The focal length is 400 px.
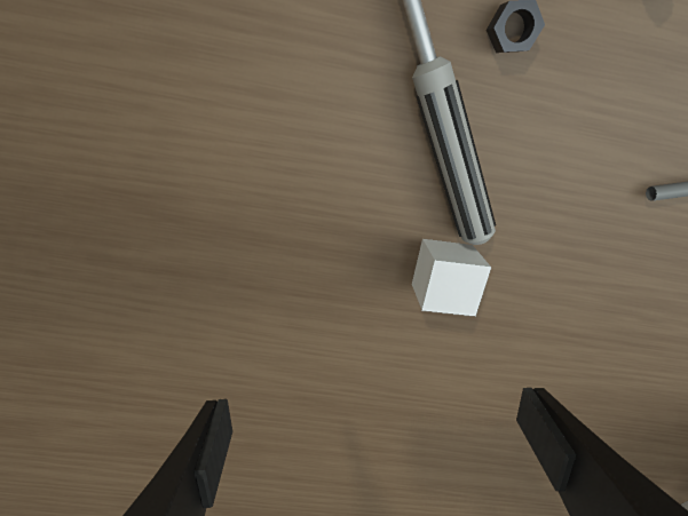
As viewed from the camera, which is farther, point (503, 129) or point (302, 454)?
point (302, 454)

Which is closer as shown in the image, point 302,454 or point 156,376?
point 156,376

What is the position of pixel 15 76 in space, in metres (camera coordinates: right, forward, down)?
(-0.126, 0.153, -0.069)

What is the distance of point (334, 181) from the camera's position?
0.570 feet

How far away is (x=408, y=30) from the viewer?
151mm

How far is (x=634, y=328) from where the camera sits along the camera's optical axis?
211mm

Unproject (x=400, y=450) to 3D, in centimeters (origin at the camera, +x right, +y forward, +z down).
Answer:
(3.4, 24.3, 11.7)

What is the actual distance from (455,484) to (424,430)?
0.054 metres

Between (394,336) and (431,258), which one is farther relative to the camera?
(394,336)

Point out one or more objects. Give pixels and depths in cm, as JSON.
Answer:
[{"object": "screwdriver", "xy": [448, 128], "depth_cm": 15.2}, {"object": "nut", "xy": [529, 30], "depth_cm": 14.7}, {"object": "cube", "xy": [450, 277], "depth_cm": 16.8}]

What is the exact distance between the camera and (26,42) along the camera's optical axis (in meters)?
0.149

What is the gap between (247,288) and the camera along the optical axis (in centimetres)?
19.4

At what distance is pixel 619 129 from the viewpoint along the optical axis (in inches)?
6.64

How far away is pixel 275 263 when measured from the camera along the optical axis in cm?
18.9

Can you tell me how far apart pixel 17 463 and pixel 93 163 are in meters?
0.197

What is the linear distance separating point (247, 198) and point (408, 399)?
14.1cm

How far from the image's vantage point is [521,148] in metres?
0.170

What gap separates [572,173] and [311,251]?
0.396 ft
